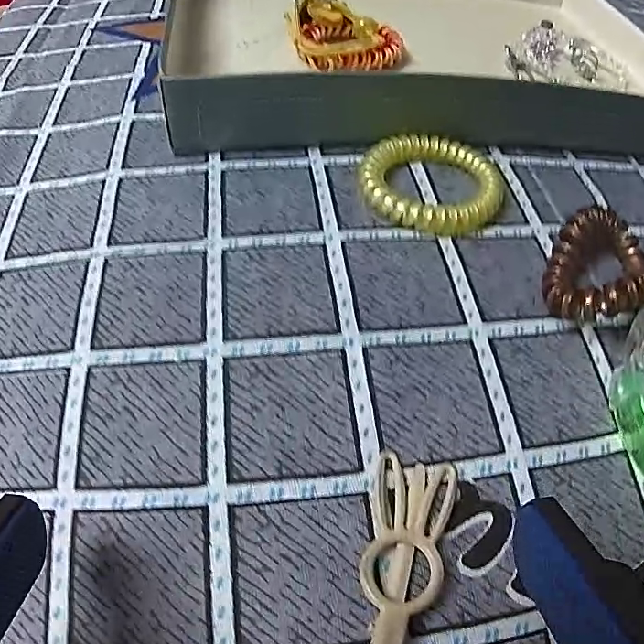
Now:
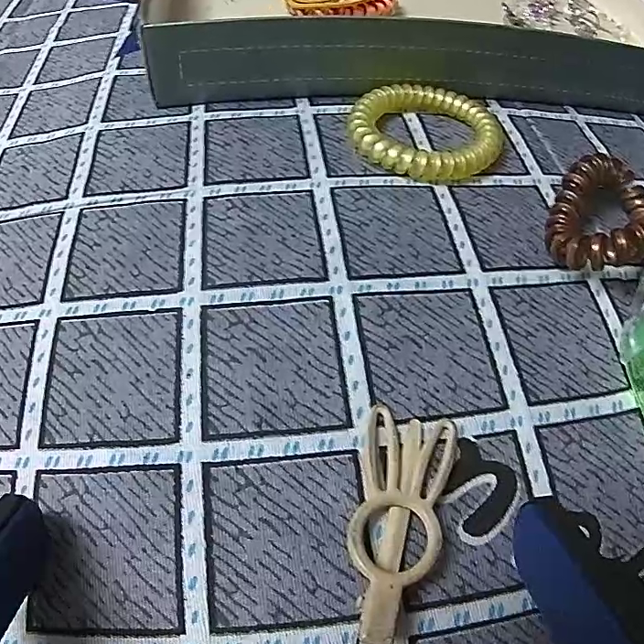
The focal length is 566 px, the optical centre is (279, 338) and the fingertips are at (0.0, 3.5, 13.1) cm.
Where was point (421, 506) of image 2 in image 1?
[425, 542]
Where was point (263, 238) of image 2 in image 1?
[280, 291]
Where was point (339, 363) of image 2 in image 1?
[351, 412]
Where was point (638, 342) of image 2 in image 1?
[626, 389]
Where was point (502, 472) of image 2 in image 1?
[498, 511]
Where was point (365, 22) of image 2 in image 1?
[373, 75]
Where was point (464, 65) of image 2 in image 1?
[467, 115]
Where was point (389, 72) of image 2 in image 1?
[396, 123]
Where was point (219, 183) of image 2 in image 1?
[236, 235]
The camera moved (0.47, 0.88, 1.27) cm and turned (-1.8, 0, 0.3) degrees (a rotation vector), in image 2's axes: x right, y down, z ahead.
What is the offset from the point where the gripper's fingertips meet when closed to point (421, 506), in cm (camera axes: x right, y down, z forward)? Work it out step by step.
Match in image 1: (425, 542)
Lens distortion: too large to triangulate
Estimated depth: about 11.2 cm
Right of the camera: about 3.0 cm
Down from the camera: about 3.5 cm
Offset = (right, down, depth) - fingertips = (3.0, 3.5, 11.2) - (0.0, 3.5, 13.1) = (3.0, 0.0, -1.9) cm
Would the fingertips close on that exact spot? maybe
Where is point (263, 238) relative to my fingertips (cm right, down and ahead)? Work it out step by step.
Match in image 1: (280, 291)
Lens distortion: small
With the camera's turn undone = (280, 291) rotated by (1.8, 0, -0.3) degrees = (280, 273)
Shift in y = 273 - 238 = 35 px
Pixels from centre = 273 - 338 = -65 px
Depth = (focal length * move down - pixels from centre * move ahead) / shift = (566 * 0.88 - (-65) * 1.27) / 35 = (498.08 - (-82.55)) / 35 = 580.63 / 35 = 16.6 cm
Right of the camera = (x - centre x) * depth / focal length = (263 - 279) * 16.6 / 566 = -0.5 cm
Down from the camera = (y - centre y) * depth / focal length = (238 - 338) * 16.6 / 566 = -2.9 cm
Offset = (right, down, depth) - fingertips = (-0.5, -2.9, 16.6) - (0.0, 3.5, 13.1) = (-0.5, -6.4, 3.5) cm
Would the fingertips close on that exact spot? no
